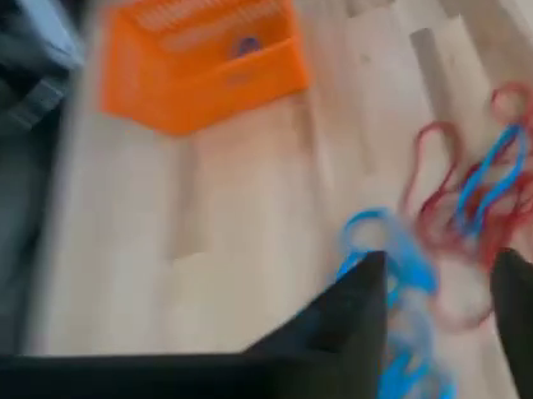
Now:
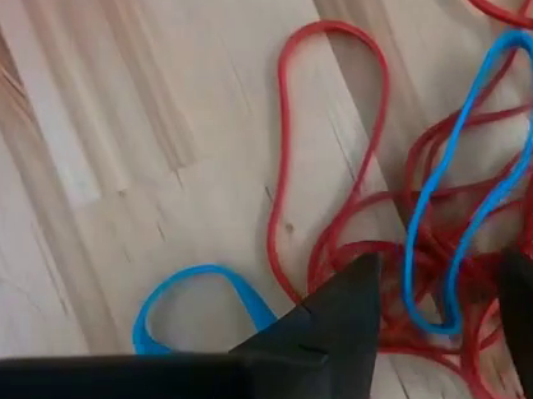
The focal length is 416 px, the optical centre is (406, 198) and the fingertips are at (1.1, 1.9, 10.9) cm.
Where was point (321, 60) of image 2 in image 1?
[435, 137]
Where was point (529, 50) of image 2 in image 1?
[522, 136]
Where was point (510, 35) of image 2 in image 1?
[514, 130]
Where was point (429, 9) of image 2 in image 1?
[480, 118]
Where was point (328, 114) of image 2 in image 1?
[435, 158]
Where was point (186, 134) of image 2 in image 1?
[374, 161]
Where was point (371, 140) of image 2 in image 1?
[451, 168]
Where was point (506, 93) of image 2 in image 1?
[511, 152]
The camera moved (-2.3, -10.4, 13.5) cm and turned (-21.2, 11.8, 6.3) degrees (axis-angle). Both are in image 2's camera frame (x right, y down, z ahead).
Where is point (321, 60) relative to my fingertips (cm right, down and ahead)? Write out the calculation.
Same point in image 1: (435, 137)
Lens distortion: small
With the camera's turn undone = (435, 137) rotated by (21.2, -11.8, -6.3) degrees = (329, -38)
Shift in y = -38 - 60 = -98 px
Pixels from centre = -38 - 198 = -236 px
Depth = (focal length × move down - pixels from centre × move ahead) / shift = (416 × (-10.4) - (-236) × 13.5) / (-98) = (-4326.4 - (-3186)) / (-98) = -1140.4 / (-98) = 11.6 cm
Right of the camera = (x - centre x) × depth / focal length = (321 - 406) × 11.6 / 416 = -2.4 cm
Down from the camera = (y - centre y) × depth / focal length = (60 - 198) × 11.6 / 416 = -3.8 cm
Offset = (right, down, depth) - fingertips = (-2.4, -3.8, 11.6) - (1.1, 1.9, 10.9) = (-3.5, -5.7, 0.7) cm
Would closing now pinch that exact spot? no
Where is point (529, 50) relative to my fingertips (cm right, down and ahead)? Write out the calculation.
Same point in image 1: (522, 136)
Lens distortion: small
With the camera's turn undone = (522, 136) rotated by (21.2, -11.8, -6.3) degrees = (425, -43)
Shift in x = 425 - 529 = -104 px
Pixels from centre = 425 - 406 = 19 px
Depth = (focal length × move right - pixels from centre × move ahead) / shift = (416 × (-2.3) - 19 × 13.5) / (-104) = (-956.8 - 256.5) / (-104) = -1213.3 / (-104) = 11.7 cm
Right of the camera = (x - centre x) × depth / focal length = (529 - 406) × 11.7 / 416 = 3.5 cm
Down from the camera = (y - centre y) × depth / focal length = (50 - 198) × 11.7 / 416 = -4.2 cm
Offset = (right, down, depth) - fingertips = (3.5, -4.2, 11.7) - (1.1, 1.9, 10.9) = (2.4, -6.1, 0.8) cm
Would closing now pinch that exact spot? no
